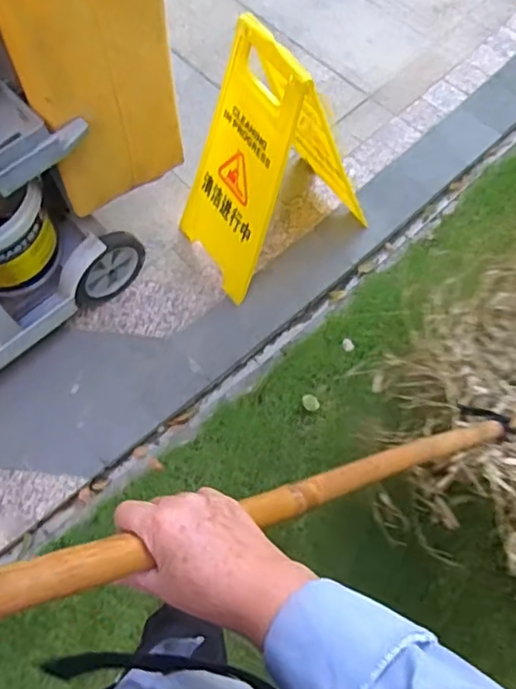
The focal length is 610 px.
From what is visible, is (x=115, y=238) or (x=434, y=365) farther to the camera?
(x=115, y=238)

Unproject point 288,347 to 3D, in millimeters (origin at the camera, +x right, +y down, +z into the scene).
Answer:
(71, 5, 1469)

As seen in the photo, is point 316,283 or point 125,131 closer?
point 125,131

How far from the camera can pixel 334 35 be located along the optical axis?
200.2 centimetres

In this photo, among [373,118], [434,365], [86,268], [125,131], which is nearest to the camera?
[434,365]

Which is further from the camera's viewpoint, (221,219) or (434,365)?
(221,219)

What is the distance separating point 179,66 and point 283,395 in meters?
1.232

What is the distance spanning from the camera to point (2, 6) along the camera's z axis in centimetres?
89.6

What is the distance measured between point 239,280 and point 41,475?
2.089ft

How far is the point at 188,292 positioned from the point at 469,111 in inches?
40.98

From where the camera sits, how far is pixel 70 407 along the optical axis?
1.389 meters

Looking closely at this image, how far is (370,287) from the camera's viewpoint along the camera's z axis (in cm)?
153.9

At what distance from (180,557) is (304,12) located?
211.2 cm

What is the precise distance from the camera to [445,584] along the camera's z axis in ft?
3.820

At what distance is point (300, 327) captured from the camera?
5.033 feet

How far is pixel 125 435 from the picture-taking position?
54.62 inches

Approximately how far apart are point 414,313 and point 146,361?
652mm

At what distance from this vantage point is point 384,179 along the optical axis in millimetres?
1720

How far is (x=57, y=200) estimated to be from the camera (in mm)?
1457

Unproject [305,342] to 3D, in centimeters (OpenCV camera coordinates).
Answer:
(11.4, -0.6, 147.4)

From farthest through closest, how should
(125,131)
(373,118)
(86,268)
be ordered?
1. (373,118)
2. (86,268)
3. (125,131)

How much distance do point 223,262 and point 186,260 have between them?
140 millimetres

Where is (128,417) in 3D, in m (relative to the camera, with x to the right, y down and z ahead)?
(-0.301, 0.167, 1.399)
